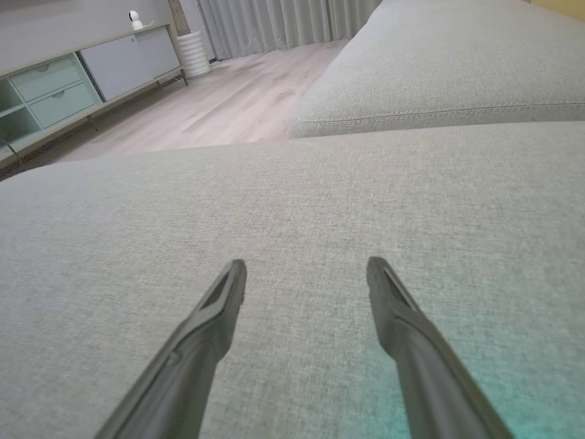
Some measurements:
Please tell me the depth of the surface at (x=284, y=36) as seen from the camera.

3.33 meters

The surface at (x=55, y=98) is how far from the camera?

1.80 meters

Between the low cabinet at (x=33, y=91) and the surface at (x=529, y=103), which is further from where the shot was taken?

The low cabinet at (x=33, y=91)

